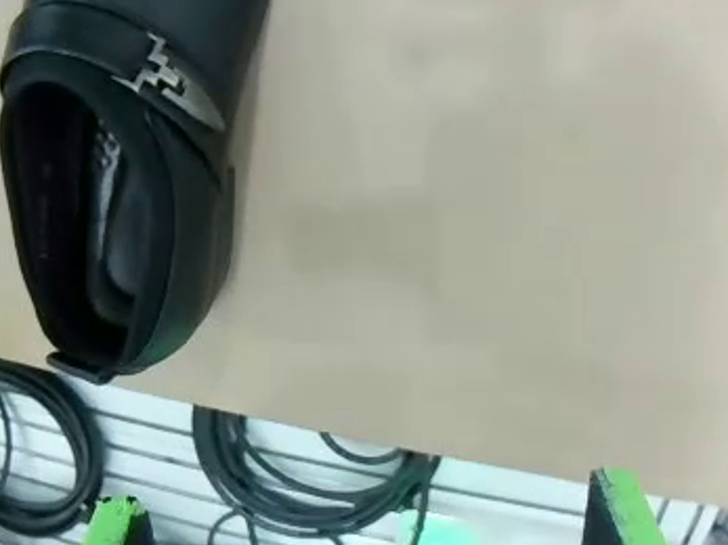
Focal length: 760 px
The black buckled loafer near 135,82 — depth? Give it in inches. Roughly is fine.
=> 10in.
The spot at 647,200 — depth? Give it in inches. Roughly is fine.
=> 12in.
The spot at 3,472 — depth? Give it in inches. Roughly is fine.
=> 23in.
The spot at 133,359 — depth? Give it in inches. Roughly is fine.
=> 11in.
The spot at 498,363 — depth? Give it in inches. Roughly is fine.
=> 14in.
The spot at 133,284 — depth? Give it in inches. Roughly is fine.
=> 11in.
